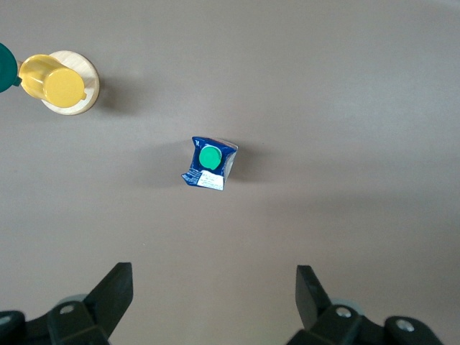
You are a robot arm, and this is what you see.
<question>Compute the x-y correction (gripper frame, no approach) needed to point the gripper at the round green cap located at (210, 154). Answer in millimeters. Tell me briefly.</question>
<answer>Go 22 mm to the left and 72 mm up.</answer>
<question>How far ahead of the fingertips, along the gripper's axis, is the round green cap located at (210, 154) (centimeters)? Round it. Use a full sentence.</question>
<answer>Along the tool axis, the round green cap located at (210, 154) sits beyond the tool tip by 25 cm.</answer>
